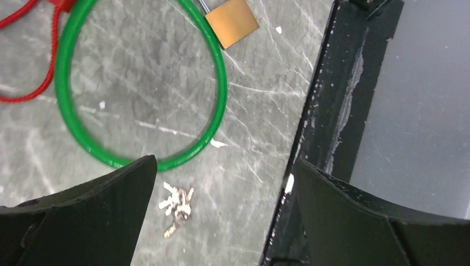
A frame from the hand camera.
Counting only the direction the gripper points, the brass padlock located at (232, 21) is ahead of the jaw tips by 20.8 cm.
